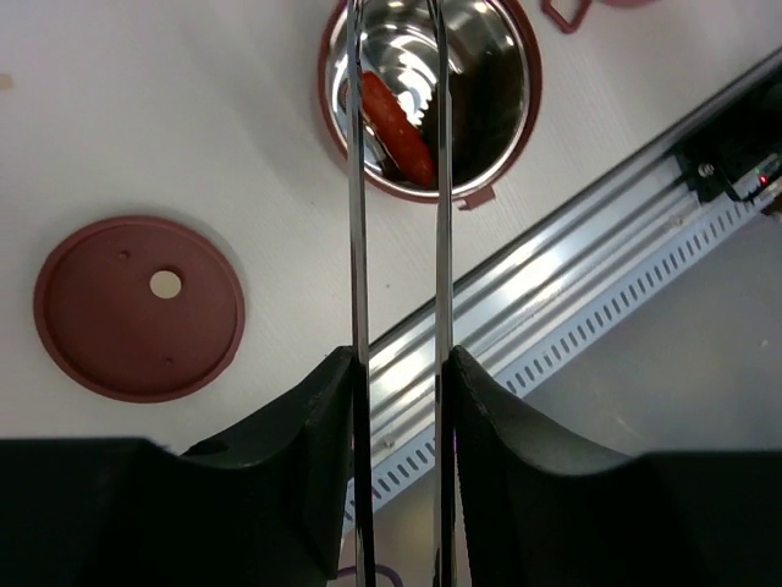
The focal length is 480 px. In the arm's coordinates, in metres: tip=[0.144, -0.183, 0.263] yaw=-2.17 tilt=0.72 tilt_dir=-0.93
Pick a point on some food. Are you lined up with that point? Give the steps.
Food: pixel (403, 140)
Spot straight below the gripper: (320, 260)
Error right in the image ≈ 0.061 m
Error up in the image ≈ 0.091 m
Image right, in the arm's axes = (cos(yaw), sin(yaw)) = (cos(-2.17), sin(-2.17)) = (-0.564, -0.826)
Image up, in the arm's axes = (-sin(yaw), cos(yaw)) = (0.826, -0.564)
Move = error right × image right + error up × image up = 0.061 × (-0.564, -0.826) + 0.091 × (0.826, -0.564) = (0.041, -0.102) m
New position = tip + move = (0.144, -0.183) + (0.041, -0.102) = (0.185, -0.285) m
Length of the move = √(0.041² + (-0.102)²) = 0.110 m
Lined up (within 0.02 m)? 0.110 ≥ 0.02, so no
